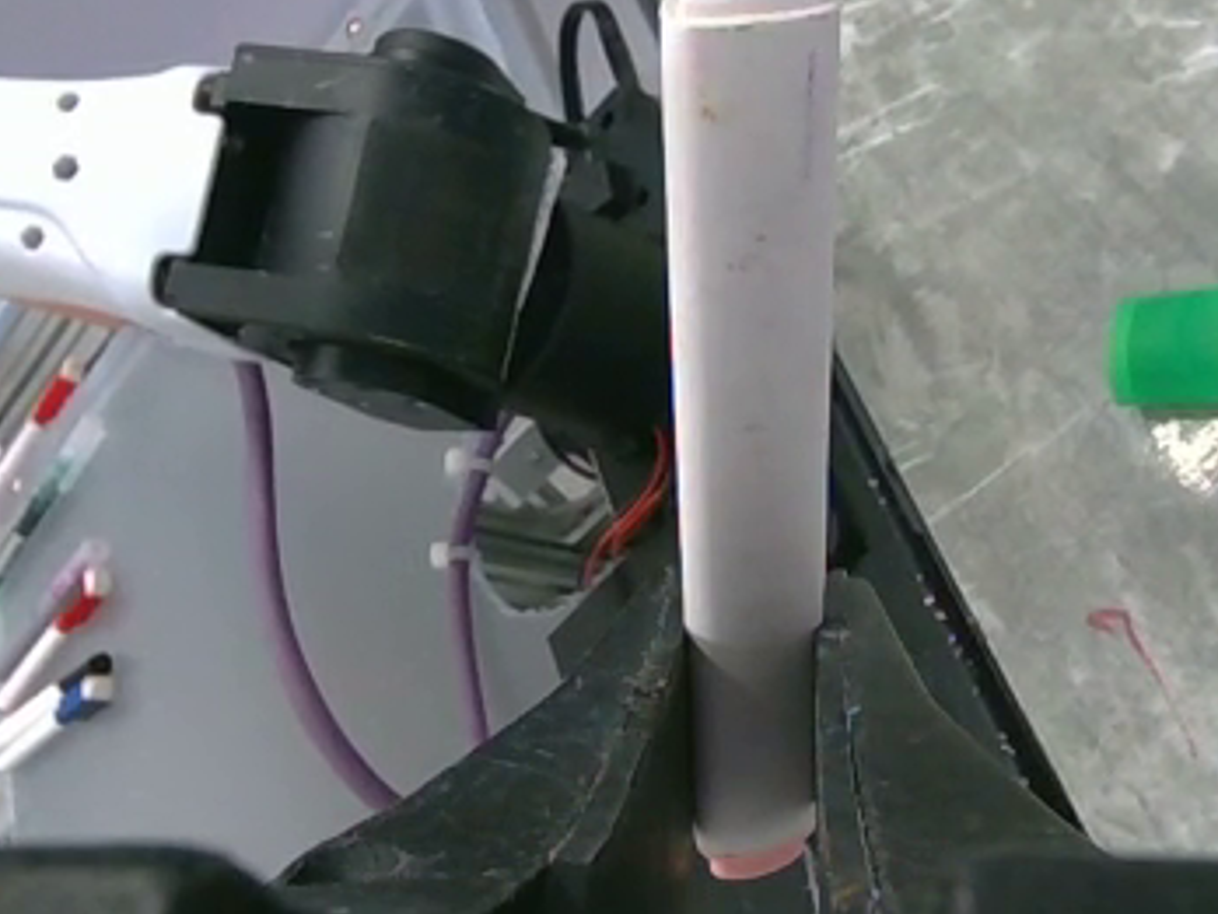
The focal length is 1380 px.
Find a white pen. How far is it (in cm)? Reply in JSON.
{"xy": [754, 26], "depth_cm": 9.4}
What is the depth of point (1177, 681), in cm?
30.4
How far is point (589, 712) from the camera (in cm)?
10.3
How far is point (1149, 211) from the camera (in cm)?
33.6
